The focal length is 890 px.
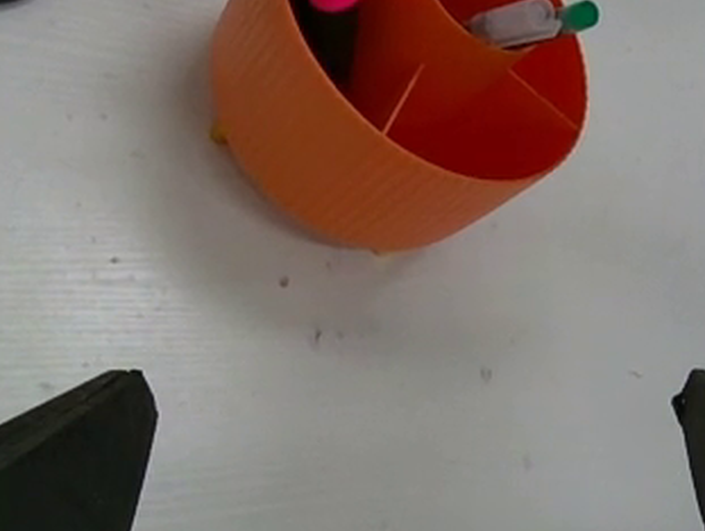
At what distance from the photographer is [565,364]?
44.9 centimetres

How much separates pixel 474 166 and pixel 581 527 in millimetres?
180

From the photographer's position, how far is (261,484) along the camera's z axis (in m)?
0.347

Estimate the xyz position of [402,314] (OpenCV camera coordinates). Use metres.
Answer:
(0.024, 0.023, 0.409)

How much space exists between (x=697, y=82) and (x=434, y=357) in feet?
1.100

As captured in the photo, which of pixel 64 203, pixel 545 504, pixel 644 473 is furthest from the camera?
pixel 644 473

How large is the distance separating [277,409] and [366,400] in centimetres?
4.2

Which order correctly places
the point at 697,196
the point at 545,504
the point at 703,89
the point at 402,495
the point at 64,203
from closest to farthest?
the point at 64,203, the point at 402,495, the point at 545,504, the point at 697,196, the point at 703,89

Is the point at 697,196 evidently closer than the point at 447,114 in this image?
No

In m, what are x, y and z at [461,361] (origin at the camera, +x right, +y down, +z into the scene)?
(0.052, 0.046, 0.416)

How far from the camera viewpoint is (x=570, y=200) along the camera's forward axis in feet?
1.628

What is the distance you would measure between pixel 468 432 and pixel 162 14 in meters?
0.232

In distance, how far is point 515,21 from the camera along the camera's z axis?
1.035ft

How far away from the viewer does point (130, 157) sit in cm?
37.2

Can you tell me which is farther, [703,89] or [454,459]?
[703,89]

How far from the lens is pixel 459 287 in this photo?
43.2 cm

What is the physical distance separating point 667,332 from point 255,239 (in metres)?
0.255

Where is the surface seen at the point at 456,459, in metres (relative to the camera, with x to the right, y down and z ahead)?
(0.047, 0.087, 0.395)

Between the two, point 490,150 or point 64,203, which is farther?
point 490,150

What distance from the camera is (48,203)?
0.348 m

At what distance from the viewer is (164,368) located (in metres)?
0.346

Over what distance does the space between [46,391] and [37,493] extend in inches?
8.72

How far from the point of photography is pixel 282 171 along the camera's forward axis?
352mm
